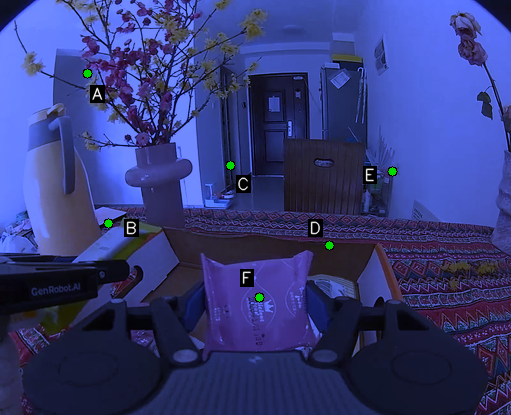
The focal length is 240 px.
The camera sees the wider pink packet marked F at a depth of 12.4 centimetres.
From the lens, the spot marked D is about 29.4 centimetres away.
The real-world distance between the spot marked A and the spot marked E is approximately 415.2 centimetres.
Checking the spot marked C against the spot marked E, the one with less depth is the spot marked E.
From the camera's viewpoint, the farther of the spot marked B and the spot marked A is the spot marked A.
